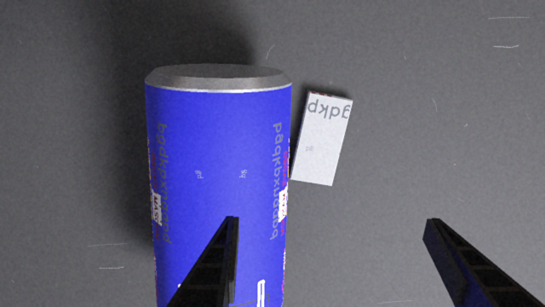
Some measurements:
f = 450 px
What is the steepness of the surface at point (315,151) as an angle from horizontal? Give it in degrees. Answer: 0 degrees.
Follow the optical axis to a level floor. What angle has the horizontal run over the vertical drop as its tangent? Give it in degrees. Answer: 18 degrees.
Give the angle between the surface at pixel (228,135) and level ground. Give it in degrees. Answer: 7 degrees.
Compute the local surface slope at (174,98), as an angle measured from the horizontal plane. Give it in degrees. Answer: 30 degrees.
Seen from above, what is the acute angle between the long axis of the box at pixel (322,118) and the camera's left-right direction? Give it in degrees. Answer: 79 degrees.
